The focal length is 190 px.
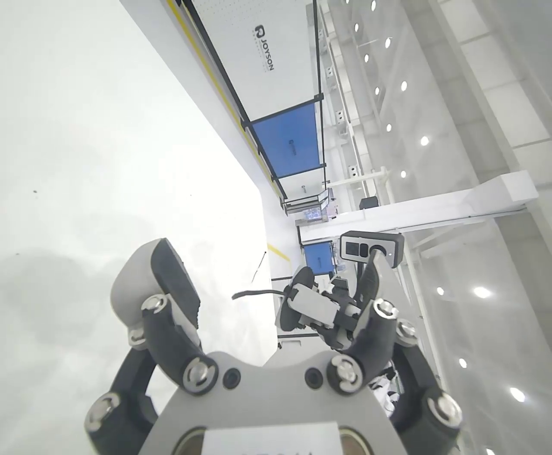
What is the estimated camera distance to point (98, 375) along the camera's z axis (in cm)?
17.1

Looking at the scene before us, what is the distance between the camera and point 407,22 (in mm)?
3446

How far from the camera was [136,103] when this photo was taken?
247 mm

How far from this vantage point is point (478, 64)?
2591 millimetres

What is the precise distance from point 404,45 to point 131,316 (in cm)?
557.7

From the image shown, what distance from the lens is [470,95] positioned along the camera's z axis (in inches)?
109.36

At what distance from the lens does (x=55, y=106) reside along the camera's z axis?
16.4cm

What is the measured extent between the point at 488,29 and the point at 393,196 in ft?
8.470

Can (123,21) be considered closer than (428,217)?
Yes

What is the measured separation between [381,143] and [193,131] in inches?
203.85

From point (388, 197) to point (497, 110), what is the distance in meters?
1.981

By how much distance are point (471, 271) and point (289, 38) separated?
12.951ft

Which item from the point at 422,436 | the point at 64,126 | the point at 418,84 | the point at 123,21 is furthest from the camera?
the point at 418,84

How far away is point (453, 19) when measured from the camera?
278.5cm

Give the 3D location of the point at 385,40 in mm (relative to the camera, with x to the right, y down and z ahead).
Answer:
(2404, -3957, 3976)

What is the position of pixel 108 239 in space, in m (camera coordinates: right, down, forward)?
(-0.164, 0.008, 0.194)

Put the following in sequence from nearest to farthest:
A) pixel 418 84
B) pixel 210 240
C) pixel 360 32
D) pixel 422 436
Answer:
pixel 422 436 → pixel 210 240 → pixel 418 84 → pixel 360 32

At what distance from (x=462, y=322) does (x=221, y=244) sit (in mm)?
4564

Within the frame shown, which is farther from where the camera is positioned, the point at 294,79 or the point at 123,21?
the point at 294,79

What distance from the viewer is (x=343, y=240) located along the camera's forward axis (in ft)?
0.858

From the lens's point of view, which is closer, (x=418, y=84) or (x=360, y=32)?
(x=418, y=84)

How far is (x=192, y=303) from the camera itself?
0.093 m

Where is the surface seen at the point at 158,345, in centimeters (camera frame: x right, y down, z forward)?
(-3.8, 3.9, 6.5)
